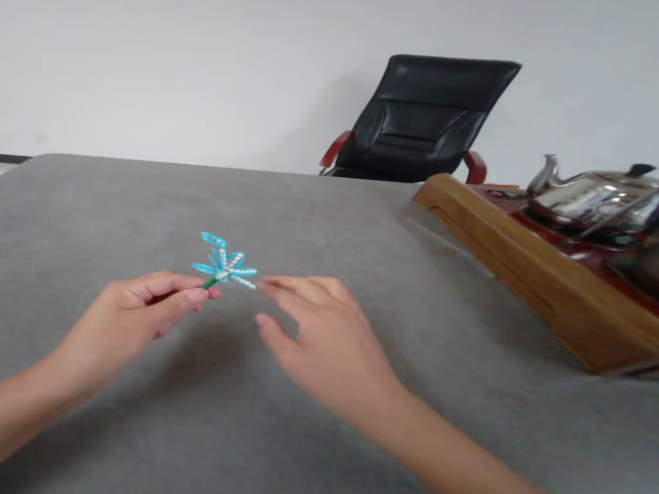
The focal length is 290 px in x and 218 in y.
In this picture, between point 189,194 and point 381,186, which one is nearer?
point 189,194

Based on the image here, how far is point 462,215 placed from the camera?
0.639m

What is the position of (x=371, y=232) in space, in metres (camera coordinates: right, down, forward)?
(0.070, -0.037, 0.595)

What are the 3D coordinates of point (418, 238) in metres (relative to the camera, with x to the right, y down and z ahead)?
(0.148, -0.024, 0.620)

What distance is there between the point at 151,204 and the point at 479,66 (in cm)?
161.8

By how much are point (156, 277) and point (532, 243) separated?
540mm

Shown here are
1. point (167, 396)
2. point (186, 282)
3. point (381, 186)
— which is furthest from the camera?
point (381, 186)

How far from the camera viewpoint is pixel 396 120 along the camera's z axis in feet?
5.206

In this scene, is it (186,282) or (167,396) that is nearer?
(186,282)

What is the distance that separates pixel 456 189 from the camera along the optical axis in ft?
2.210

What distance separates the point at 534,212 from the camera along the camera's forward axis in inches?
26.68

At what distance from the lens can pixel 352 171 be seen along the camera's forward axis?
184.2 cm

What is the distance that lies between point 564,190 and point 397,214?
9.52 inches

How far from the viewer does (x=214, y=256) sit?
21.3cm

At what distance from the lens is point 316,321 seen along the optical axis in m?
0.236

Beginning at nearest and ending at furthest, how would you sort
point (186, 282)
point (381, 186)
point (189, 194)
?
point (186, 282) < point (189, 194) < point (381, 186)

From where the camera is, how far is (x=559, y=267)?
1.681 ft

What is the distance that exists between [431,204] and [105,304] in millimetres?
674

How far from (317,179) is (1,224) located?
2.203ft

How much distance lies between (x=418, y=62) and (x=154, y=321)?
68.75 inches

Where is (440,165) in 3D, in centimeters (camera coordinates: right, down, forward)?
(53.6, -56.0, 172.0)

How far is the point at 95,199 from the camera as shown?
436 millimetres
